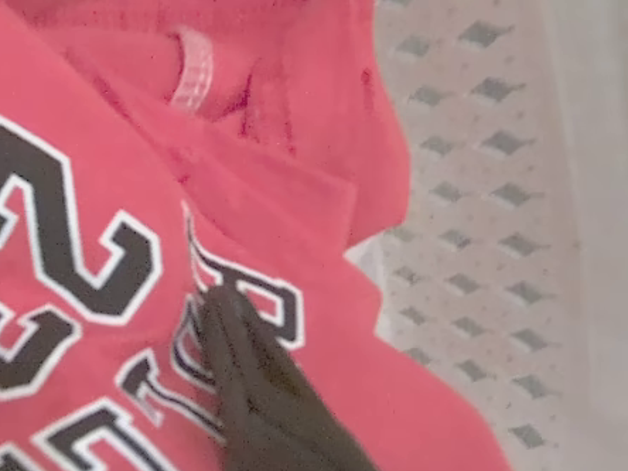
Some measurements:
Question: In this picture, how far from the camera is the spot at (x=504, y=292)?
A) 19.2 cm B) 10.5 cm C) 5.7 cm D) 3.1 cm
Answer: A

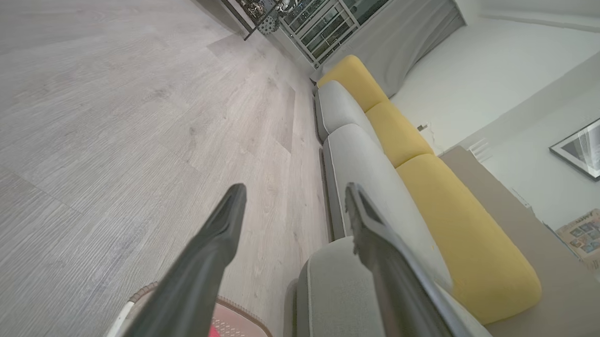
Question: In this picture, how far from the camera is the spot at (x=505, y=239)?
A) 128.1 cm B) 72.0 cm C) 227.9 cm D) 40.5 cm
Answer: A

